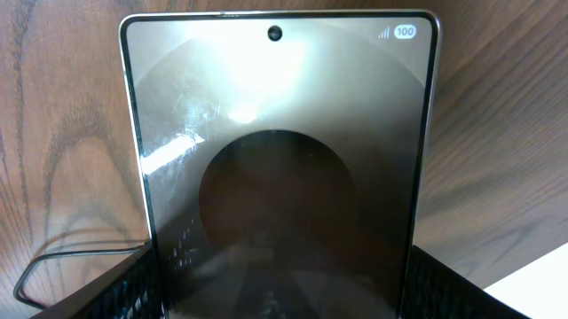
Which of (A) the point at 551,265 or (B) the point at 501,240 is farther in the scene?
(A) the point at 551,265

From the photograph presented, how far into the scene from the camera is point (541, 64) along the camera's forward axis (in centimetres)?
19.3

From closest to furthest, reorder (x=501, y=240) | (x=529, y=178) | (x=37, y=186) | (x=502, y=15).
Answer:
1. (x=502, y=15)
2. (x=37, y=186)
3. (x=529, y=178)
4. (x=501, y=240)

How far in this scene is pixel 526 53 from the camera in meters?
0.19

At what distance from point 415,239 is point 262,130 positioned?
0.32 meters

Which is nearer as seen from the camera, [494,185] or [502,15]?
[502,15]

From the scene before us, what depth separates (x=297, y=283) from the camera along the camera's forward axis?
0.302 ft

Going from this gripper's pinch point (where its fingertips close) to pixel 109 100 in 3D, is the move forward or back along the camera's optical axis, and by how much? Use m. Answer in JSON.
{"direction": "forward", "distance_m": 0.088}

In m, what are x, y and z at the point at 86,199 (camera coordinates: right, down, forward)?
(-0.169, 0.033, 0.241)

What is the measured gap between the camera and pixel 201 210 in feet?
0.28

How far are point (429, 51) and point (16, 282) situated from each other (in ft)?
1.47

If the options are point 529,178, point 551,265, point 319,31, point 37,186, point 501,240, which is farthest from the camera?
point 551,265

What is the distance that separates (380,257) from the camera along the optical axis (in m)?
0.09

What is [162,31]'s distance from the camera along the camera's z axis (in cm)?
7.2

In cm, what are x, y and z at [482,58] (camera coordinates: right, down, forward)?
(12.8, -6.6, 18.6)

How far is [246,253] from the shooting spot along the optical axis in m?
0.09

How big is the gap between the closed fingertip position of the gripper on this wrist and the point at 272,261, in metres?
0.007

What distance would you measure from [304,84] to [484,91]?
0.19 metres

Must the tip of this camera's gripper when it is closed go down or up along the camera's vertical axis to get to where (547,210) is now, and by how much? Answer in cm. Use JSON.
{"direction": "down", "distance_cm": 2.3}

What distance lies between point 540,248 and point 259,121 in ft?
1.59

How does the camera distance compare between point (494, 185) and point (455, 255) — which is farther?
point (455, 255)

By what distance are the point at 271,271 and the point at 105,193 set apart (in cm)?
20.7

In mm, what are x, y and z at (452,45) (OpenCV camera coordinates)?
(103, -72, 178)

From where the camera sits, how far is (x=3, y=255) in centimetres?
28.5

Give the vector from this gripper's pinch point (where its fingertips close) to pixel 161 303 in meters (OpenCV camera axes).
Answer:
(-0.041, 0.015, 0.001)

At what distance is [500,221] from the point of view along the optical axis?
32.8 cm

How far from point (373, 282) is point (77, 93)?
19.8 centimetres
